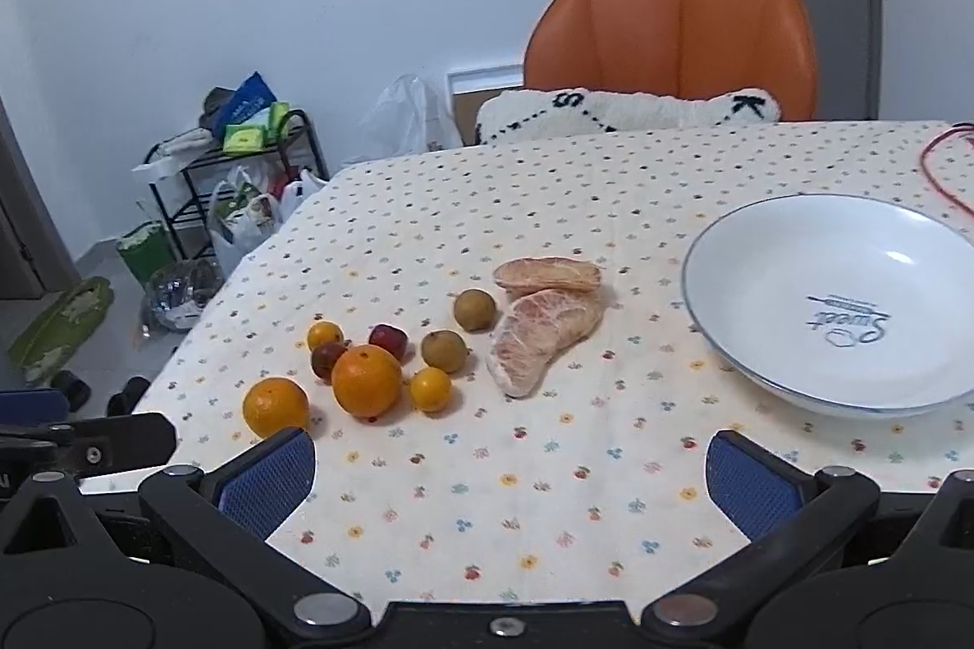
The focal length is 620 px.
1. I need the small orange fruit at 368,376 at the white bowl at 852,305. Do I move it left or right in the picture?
Right
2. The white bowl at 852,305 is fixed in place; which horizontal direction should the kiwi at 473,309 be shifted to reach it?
Right
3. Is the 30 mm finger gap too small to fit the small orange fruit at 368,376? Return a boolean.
True
